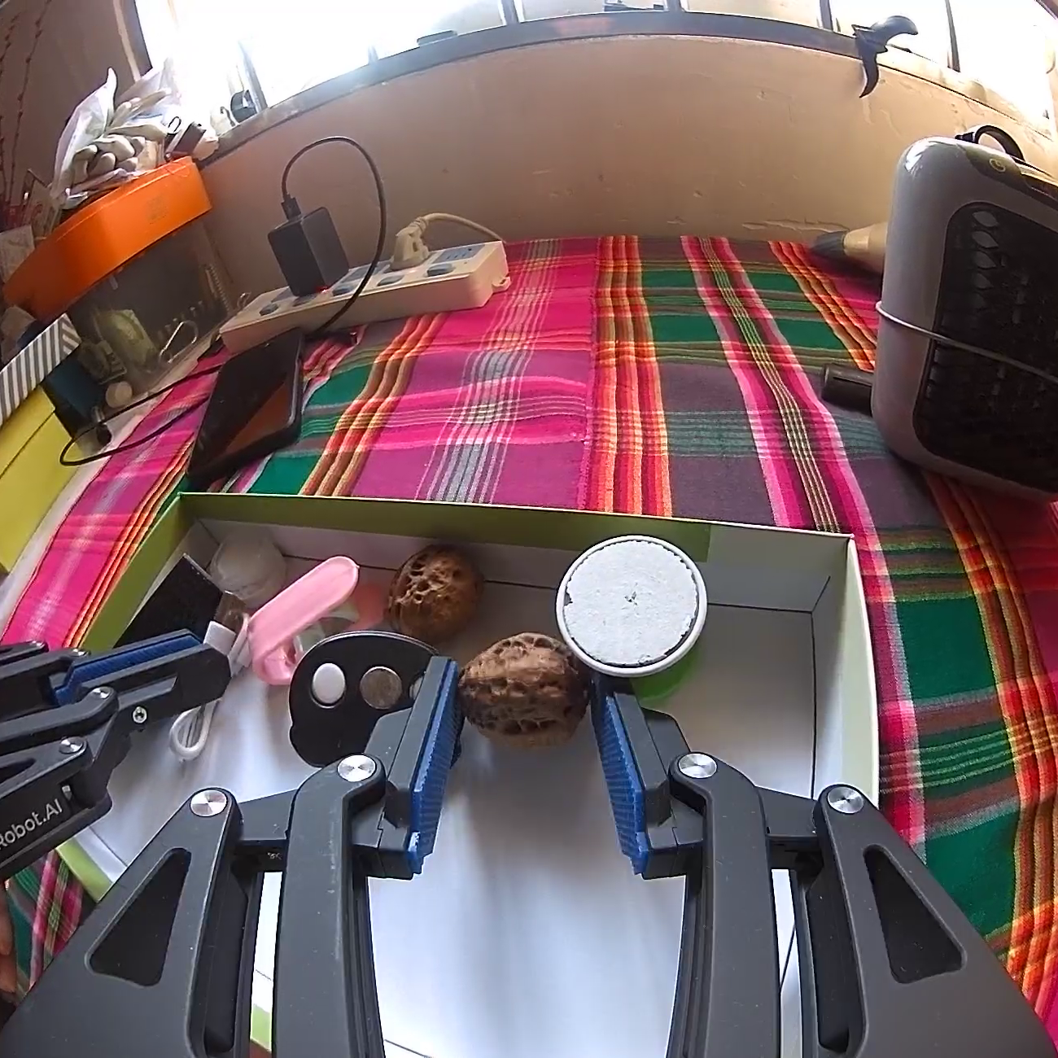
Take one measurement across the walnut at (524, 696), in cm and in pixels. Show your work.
Physical span ~ 2.7 cm
Edges: (524, 632), (524, 746)
Span in pixels = 746 - 632 = 114 px
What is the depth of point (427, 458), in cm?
20.7
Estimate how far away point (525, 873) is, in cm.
10.2
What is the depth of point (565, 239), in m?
0.376
